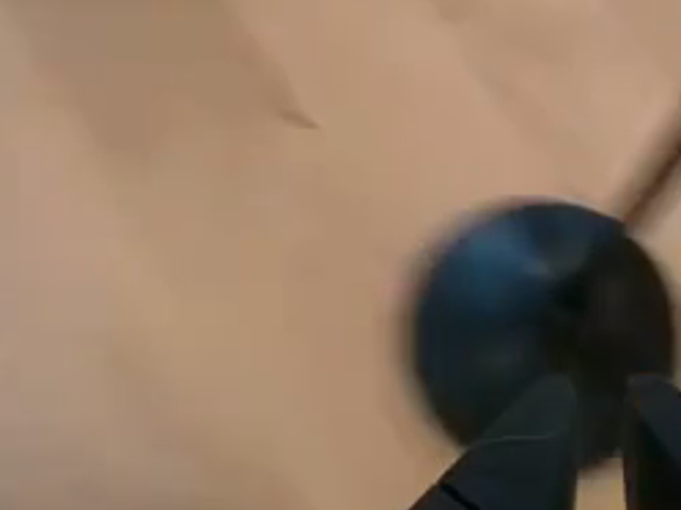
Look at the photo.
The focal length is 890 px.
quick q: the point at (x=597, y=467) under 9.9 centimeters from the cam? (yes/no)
no
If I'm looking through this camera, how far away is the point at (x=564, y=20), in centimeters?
24.9 centimeters
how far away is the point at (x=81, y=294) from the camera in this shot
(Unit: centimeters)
21.5 centimeters
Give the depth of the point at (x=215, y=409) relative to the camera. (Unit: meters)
0.206 meters
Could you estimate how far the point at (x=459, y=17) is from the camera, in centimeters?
24.9 centimeters
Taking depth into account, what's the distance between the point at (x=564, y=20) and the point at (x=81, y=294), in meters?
0.148 meters
